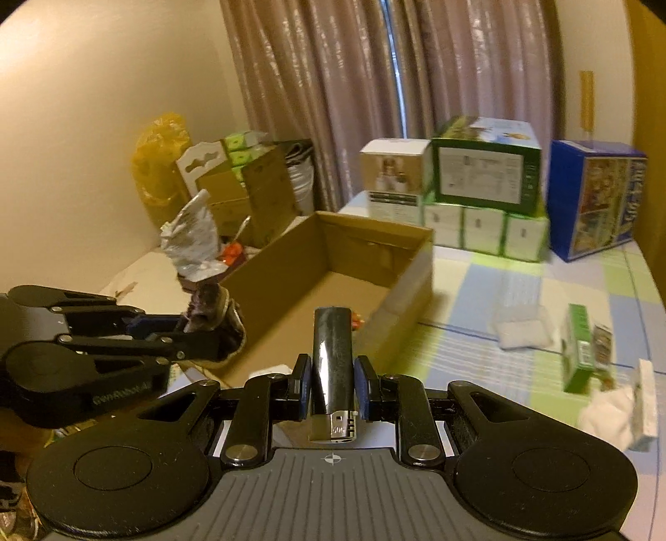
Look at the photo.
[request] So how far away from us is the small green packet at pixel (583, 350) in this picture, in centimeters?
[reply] 29.4 centimeters
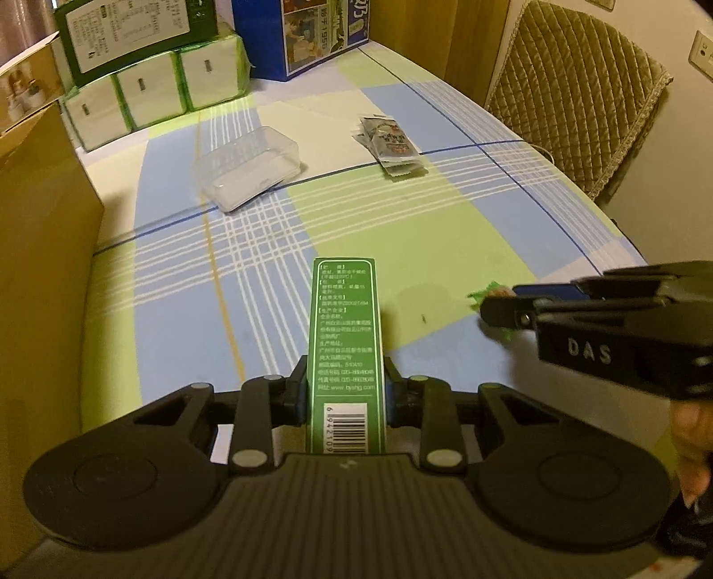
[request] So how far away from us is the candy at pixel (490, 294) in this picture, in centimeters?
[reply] 19.1 centimeters
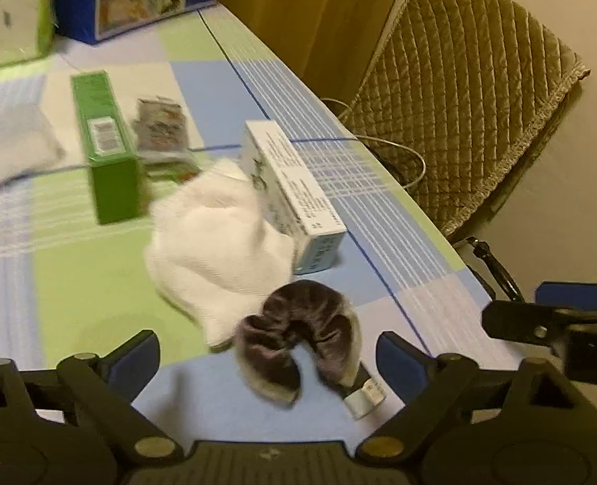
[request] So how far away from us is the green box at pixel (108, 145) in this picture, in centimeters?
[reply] 21.2 centimeters
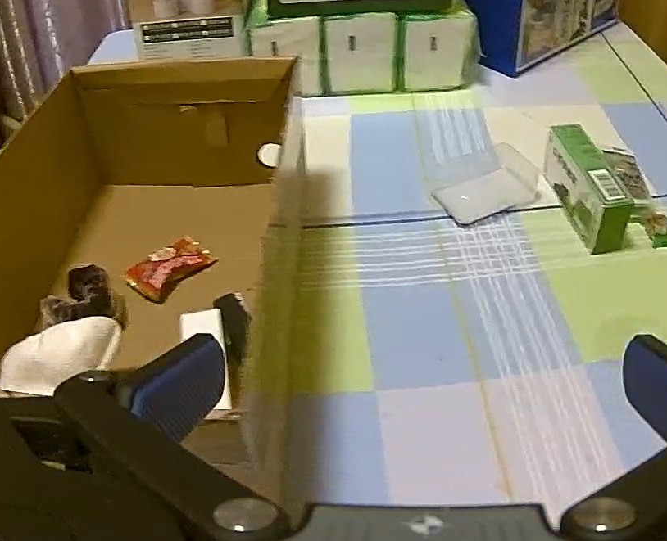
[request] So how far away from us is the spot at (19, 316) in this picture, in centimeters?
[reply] 42.2 centimeters
